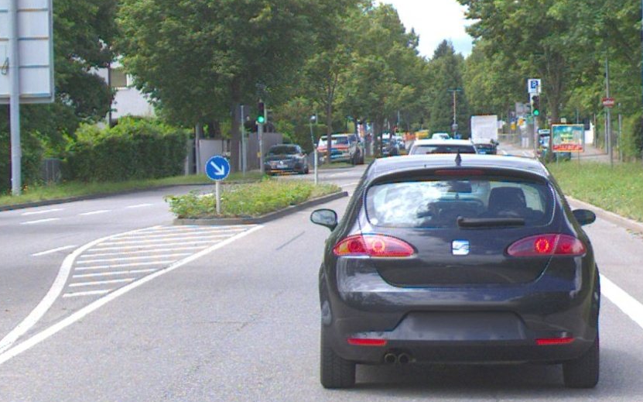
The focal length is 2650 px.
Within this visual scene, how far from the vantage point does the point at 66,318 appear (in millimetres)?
22417

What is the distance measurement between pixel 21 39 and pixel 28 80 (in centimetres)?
115

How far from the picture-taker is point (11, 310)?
2334 centimetres

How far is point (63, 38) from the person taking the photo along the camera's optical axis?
2953 inches

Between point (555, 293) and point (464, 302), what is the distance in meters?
0.54

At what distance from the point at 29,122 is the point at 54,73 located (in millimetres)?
4770

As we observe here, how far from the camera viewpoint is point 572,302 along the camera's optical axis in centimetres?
1527

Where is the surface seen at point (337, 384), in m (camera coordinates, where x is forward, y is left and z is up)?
(16.77, -0.10, -1.15)

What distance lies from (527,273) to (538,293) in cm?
13

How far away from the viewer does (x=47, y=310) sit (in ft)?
76.7

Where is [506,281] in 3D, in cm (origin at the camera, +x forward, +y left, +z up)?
(1525, -106, -46)

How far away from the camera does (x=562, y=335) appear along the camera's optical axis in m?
15.2

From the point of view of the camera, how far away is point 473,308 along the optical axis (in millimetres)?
15265

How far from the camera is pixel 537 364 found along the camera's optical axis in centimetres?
1541

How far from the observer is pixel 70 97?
75.2 m

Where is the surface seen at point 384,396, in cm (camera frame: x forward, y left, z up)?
(1590, -38, -117)
